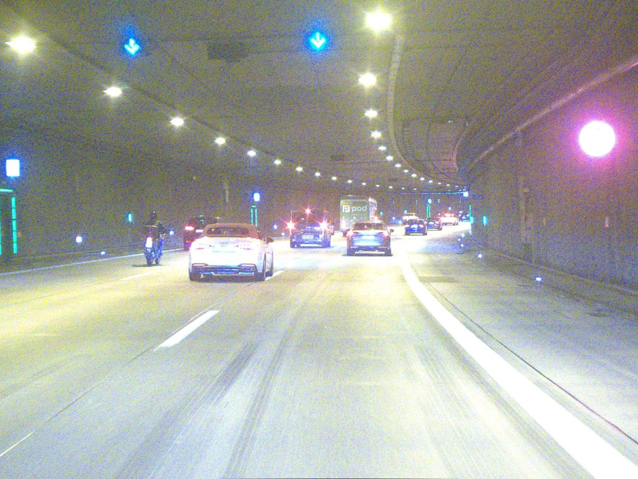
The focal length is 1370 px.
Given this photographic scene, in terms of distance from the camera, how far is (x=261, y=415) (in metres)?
10.5

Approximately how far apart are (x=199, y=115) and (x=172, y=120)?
3801 mm

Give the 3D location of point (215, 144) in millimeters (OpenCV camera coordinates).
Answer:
(-4880, -4451, 64614)

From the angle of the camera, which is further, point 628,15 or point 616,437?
point 628,15

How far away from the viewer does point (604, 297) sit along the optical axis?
2471 cm

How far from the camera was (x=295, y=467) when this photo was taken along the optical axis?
27.2 feet

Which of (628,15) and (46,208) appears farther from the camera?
(46,208)

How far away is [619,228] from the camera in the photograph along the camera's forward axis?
89.9 ft

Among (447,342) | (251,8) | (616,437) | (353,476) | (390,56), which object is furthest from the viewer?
(390,56)

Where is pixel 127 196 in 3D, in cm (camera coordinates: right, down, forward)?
(-829, -184, 5921)

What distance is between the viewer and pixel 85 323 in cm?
1889

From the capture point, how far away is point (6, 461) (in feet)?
27.5

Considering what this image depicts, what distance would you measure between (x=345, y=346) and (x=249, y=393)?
4.39 meters

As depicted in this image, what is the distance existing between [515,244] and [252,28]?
26.5 meters

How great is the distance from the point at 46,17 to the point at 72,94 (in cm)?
1308

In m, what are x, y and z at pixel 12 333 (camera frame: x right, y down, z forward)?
(-3.92, 1.19, 17.50)

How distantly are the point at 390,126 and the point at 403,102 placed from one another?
13.8 m

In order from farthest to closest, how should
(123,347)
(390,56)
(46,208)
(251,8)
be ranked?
(46,208) > (390,56) > (251,8) > (123,347)

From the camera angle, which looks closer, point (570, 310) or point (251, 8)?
point (570, 310)

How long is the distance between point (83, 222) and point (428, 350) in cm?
3661

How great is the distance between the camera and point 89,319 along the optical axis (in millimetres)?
19829

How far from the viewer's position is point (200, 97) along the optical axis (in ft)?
131

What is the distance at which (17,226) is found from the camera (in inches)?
1692
